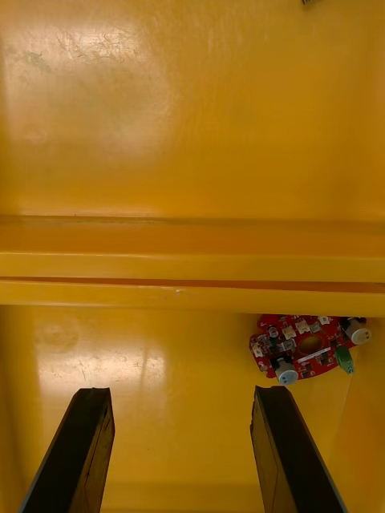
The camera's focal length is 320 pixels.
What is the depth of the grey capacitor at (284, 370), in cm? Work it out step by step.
Physical span ≈ 1.6 cm
Opposite edges: (275, 375), (293, 366)
Span in pixels = √((293 - 275)² + (375 - 366)²) = 20 px
Depth = focal length × physical span / span in pixels = 320 × 1.6 / 20 = 25.6 cm
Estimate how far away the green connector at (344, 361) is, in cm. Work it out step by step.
Physical span ≈ 2.2 cm
Opposite edges: (339, 345), (349, 373)
Span in pixels = √((349 - 339)² + (373 - 345)²) = 30 px
Depth = focal length × physical span / span in pixels = 320 × 2.2 / 30 = 23.5 cm
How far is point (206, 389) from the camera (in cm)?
27.6
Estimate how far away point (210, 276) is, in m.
0.173
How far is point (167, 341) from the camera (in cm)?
26.0
